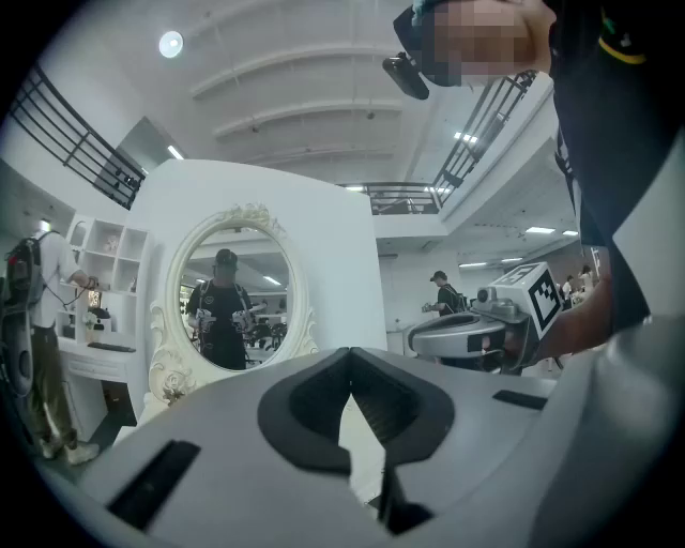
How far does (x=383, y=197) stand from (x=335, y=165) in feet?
8.133

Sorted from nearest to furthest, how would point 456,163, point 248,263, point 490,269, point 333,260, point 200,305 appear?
point 200,305, point 248,263, point 333,260, point 456,163, point 490,269

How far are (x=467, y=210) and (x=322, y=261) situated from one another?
2971 millimetres

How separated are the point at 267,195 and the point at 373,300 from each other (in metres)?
1.138

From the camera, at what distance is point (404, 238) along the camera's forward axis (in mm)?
3047

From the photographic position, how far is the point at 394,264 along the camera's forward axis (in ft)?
12.712

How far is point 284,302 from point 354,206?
921 millimetres

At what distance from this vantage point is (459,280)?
391.5cm

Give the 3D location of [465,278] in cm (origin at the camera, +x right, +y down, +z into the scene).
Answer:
(344.0, 18.5, 402.1)

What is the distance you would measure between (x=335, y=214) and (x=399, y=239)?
88.50 inches

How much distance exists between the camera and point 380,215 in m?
3.055

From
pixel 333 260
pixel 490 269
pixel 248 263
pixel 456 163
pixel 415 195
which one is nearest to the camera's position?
pixel 248 263

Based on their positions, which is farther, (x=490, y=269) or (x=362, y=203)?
(x=490, y=269)

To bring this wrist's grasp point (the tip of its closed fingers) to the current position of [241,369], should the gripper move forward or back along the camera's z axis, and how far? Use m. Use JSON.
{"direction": "forward", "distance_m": 0.392}

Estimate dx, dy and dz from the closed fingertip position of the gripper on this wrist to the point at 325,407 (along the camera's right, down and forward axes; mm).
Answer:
(-19, 24, -33)

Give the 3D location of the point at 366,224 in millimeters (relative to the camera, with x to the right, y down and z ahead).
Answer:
(165, -371, 1206)

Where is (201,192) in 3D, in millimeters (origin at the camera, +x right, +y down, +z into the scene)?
(-1200, -675, 1009)

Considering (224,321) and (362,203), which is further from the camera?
(362,203)

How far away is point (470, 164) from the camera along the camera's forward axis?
7.252 feet

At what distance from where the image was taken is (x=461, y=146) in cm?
220.8

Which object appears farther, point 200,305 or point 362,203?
point 362,203

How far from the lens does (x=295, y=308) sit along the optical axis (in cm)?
71.7

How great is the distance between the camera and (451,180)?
283.4 cm

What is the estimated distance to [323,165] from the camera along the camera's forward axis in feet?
15.246

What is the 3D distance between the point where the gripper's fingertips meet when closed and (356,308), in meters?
0.936

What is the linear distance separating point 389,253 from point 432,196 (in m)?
1.715

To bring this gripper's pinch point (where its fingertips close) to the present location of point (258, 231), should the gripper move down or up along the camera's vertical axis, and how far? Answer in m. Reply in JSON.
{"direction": "up", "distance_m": 0.237}
